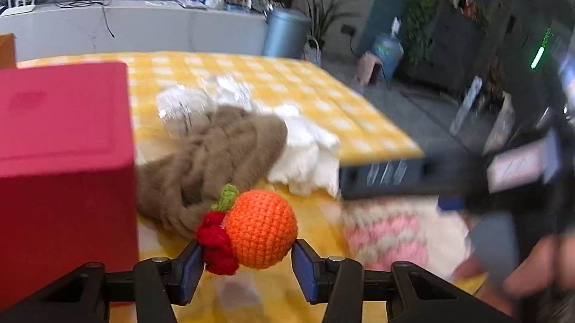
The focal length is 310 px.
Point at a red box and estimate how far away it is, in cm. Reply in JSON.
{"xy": [29, 159], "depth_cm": 9.2}
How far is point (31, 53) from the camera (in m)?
1.16
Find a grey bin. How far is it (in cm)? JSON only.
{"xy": [289, 27], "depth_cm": 148.3}
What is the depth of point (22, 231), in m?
0.10
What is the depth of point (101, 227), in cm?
12.0
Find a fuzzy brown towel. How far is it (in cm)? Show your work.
Pixel: (234, 146)
Edges: (148, 216), (267, 115)
Span in pixels = √((267 − 148)² + (216 − 115)²) = 156 px
Real span ≈ 11.2 cm
Distance from the camera = focal length × real span ÷ span in pixels = 310 × 11.2 ÷ 156 = 22.3 cm
